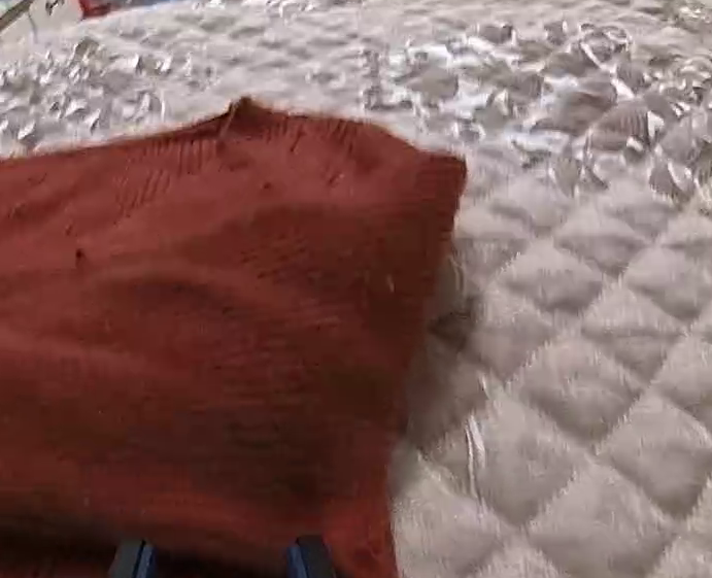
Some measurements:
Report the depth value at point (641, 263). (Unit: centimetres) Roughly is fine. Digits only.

20

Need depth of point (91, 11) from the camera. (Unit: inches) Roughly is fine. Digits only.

111

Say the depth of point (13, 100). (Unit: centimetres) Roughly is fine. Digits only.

36

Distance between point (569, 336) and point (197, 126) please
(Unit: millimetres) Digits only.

179

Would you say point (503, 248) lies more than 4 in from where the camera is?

yes

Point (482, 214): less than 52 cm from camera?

yes

